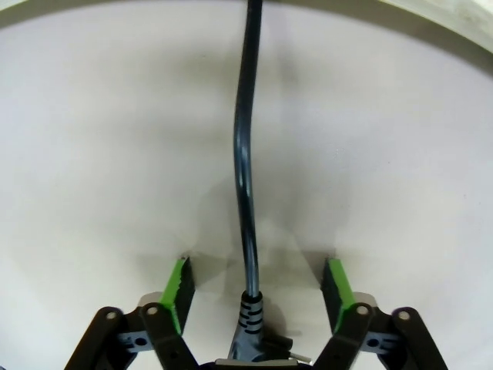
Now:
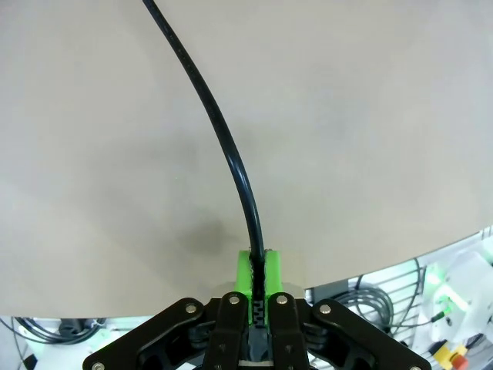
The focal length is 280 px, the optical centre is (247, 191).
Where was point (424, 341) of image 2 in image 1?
out of view
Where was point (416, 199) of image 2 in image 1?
out of view
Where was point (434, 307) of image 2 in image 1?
out of view
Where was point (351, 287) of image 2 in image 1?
out of view
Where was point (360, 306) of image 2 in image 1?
out of view
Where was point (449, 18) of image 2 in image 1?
out of view
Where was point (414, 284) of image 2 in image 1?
out of view
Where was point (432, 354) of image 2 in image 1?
out of view
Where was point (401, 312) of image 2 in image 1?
out of view
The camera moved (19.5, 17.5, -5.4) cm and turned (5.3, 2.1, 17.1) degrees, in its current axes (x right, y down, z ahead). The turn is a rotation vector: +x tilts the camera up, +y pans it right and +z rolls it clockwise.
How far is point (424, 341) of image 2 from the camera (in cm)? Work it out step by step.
In image 1: out of view, so can't triangulate
Estimated depth ≈ 48.7 cm
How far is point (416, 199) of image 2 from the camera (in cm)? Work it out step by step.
In image 1: out of view, so can't triangulate
Estimated depth ≈ 25.7 cm
